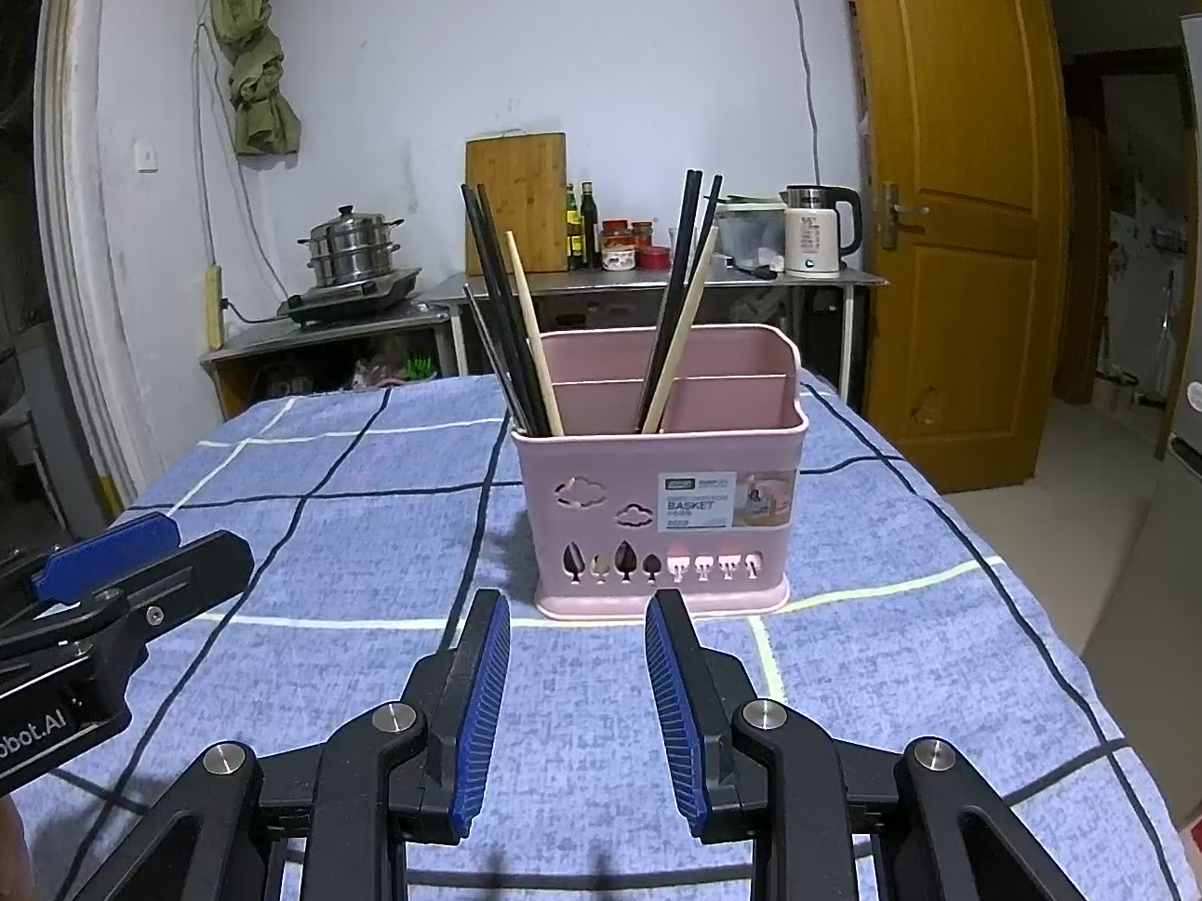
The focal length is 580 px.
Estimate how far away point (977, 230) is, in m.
1.26
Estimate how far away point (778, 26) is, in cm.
132.2
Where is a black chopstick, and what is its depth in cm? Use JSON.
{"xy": [682, 233], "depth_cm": 26.9}
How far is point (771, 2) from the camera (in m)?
1.28
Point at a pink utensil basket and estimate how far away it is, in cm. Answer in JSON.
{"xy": [698, 497], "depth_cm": 27.6}
